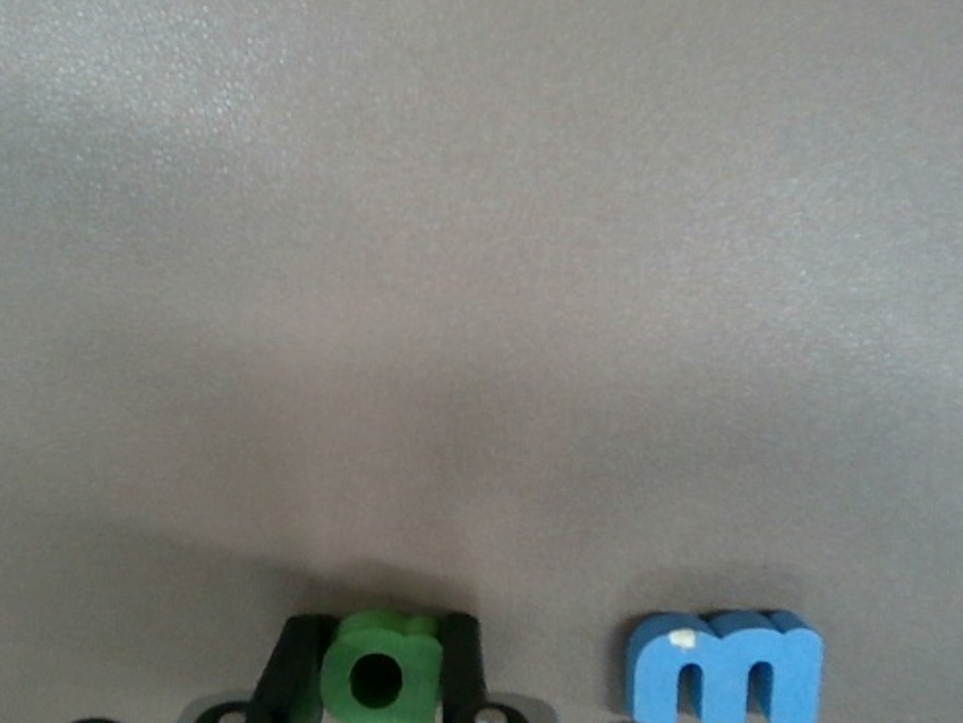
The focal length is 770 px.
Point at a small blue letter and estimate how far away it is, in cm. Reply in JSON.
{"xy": [772, 645], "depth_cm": 14.5}
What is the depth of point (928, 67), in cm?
13.3
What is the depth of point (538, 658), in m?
0.157
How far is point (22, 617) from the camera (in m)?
0.157
